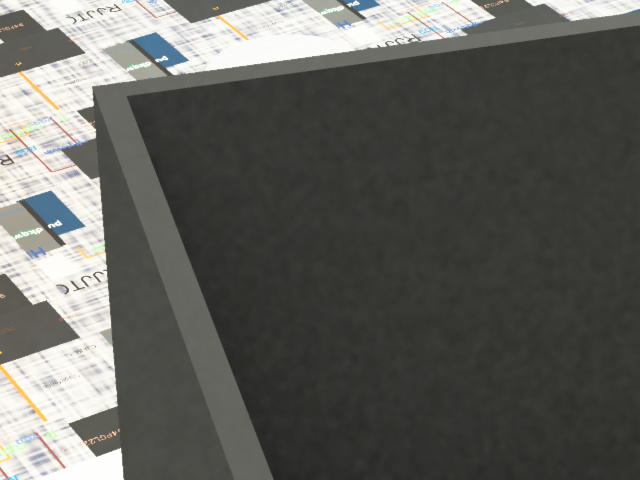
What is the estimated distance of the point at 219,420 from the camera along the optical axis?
0.463 metres

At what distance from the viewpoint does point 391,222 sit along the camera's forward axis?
0.611 m

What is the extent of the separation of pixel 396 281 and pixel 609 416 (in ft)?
0.272

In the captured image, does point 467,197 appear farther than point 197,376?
Yes

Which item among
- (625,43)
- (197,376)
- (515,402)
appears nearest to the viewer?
(197,376)

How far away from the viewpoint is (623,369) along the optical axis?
2.151 feet

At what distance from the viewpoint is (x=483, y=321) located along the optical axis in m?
0.635

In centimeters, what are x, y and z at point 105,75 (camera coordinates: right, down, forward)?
(-21.9, -16.8, 244.6)

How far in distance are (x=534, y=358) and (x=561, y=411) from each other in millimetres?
21

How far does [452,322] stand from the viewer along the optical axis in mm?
632

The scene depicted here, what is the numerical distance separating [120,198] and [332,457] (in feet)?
0.408

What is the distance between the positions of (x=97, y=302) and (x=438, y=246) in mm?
1496

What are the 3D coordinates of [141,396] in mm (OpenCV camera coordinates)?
(-43, 37, 573)

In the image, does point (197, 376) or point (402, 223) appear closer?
point (197, 376)

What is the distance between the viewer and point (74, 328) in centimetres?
206.3

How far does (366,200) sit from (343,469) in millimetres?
85

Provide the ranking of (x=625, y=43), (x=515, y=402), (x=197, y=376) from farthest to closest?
1. (x=515, y=402)
2. (x=625, y=43)
3. (x=197, y=376)

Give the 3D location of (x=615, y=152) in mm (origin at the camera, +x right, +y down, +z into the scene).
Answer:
(76, -23, 617)

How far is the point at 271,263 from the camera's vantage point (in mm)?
608

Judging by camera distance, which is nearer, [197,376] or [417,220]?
[197,376]

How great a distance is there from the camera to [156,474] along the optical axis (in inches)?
22.30

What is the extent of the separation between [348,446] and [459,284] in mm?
56

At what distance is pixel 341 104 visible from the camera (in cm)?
58.9
